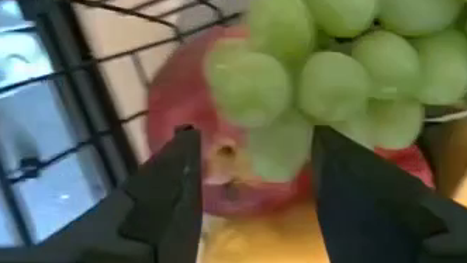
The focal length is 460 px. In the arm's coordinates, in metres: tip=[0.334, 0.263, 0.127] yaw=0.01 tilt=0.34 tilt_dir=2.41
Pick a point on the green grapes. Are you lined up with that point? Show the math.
Green grapes: pixel (428, 13)
Spot straight below the gripper: (259, 142)
Gap right in the picture ≈ 0.038 m
Gap up in the picture ≈ 0.032 m
Picture right, in the arm's axes = (cos(yaw), sin(yaw)) = (cos(0.01), sin(0.01)) = (1.000, 0.010)
Picture up, in the arm's axes = (-sin(yaw), cos(yaw)) = (-0.010, 1.000)
Move = gap right × picture right + gap up × picture up = 0.038 × (1.000, 0.010) + 0.032 × (-0.010, 1.000) = (0.038, 0.032) m
Target = tip + move = (0.334, 0.263) + (0.038, 0.032) = (0.372, 0.295) m
Distance to move = √(0.038² + 0.032²) = 0.050 m
Lined up (within 0.02 m)? 0.050 ≥ 0.02, so no
